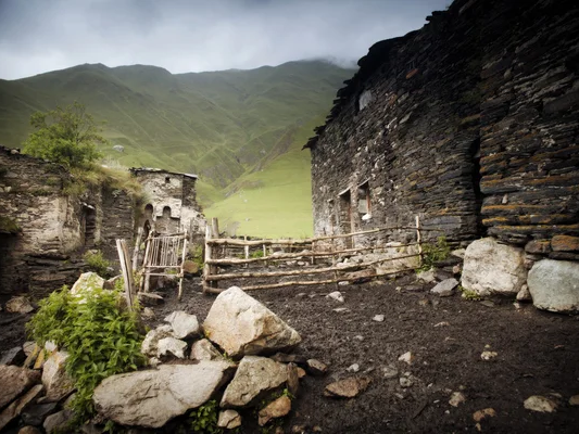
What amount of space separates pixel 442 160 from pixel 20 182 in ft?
40.5

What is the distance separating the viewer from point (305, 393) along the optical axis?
8.58ft

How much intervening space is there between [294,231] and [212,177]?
6026cm

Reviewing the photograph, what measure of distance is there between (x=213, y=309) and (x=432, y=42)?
747 cm

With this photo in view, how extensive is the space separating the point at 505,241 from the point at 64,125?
17929 mm

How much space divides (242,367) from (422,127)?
640 cm

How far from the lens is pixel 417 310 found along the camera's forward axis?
4.07 metres

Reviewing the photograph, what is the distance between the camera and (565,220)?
3.21m

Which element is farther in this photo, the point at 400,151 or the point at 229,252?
the point at 229,252

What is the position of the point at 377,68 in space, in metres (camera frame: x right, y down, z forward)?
(2.93, -4.90, 8.22)

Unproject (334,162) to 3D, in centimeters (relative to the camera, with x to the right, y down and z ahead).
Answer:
(214, -260, 1188)

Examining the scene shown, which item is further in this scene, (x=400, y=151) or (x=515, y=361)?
(x=400, y=151)

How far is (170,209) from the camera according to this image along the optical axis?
1831 centimetres

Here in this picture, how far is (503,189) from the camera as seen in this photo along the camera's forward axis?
388cm

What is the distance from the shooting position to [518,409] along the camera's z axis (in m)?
1.98

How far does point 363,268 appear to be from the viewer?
6.51 m

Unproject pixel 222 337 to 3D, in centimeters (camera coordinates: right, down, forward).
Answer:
(-80, 145, 304)

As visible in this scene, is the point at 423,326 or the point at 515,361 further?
the point at 423,326

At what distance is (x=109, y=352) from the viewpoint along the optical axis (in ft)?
9.55

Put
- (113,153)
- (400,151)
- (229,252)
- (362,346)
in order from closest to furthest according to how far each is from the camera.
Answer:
(362,346) < (400,151) < (229,252) < (113,153)

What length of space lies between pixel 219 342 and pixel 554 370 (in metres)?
3.40

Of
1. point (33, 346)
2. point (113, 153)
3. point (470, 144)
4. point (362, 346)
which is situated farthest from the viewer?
point (113, 153)

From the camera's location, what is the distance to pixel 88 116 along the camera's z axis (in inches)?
537
